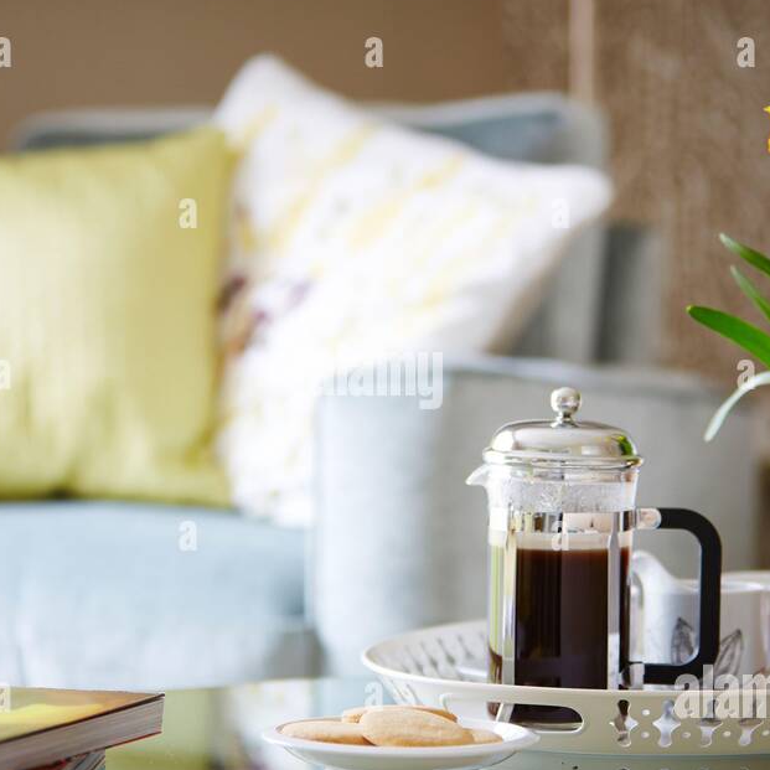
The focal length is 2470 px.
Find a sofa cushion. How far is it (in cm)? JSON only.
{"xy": [9, 603], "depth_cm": 220.3}
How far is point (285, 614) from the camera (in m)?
2.18
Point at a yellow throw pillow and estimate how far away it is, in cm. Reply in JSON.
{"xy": [14, 325], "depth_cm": 253.1}
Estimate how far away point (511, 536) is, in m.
1.60
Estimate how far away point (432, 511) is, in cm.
215.5
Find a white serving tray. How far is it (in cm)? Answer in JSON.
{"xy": [624, 713], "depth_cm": 154.2}
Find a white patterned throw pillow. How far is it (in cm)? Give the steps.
Position in the image: (363, 265)
Edges: (221, 459), (460, 143)
Size in the image = sqrt((460 - 221)^2 + (459 - 143)^2) = 396 px
Actual size ≈ 40.4 cm
Depth = focal length * actual size / size in the image = 2470 * 40.4 / 396 = 252.0 cm
